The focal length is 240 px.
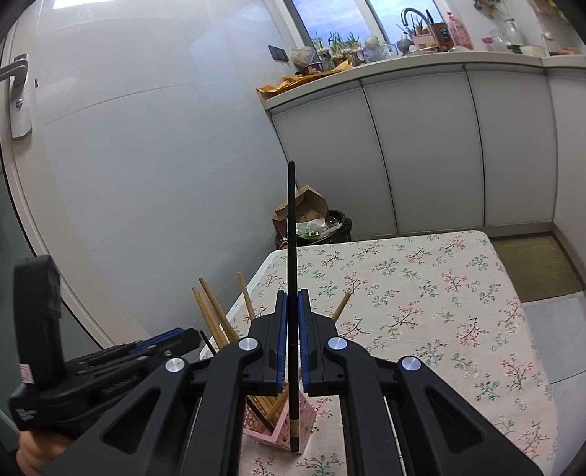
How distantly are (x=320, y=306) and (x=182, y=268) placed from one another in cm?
34.7

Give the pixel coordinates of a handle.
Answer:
(17,98)

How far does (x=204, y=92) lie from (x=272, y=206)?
48.4cm

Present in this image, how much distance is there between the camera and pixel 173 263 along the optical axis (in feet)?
1.697

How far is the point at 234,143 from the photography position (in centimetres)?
72.2

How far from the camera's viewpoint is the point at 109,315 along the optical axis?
26.5 cm

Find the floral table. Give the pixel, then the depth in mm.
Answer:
(430, 317), 319 mm

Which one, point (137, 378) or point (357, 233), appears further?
point (357, 233)

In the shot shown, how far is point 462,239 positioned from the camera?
428 millimetres

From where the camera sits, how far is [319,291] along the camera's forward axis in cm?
47.6

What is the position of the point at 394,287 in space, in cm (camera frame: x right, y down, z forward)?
(19.1, 9.3, 41.0)

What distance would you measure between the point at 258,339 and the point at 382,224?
3.176 feet

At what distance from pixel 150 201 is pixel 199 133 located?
25.8 centimetres

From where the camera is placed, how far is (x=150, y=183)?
47.2 centimetres

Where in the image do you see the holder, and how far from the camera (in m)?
(282, 428), 0.173 m

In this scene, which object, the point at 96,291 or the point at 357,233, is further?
the point at 357,233

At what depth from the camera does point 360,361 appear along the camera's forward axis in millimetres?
68

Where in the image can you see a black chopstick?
[292,233]

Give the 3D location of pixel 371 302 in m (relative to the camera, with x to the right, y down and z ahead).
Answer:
(0.143, 0.117, 0.403)

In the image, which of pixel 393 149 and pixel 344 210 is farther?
pixel 344 210

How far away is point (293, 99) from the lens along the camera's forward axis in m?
0.816
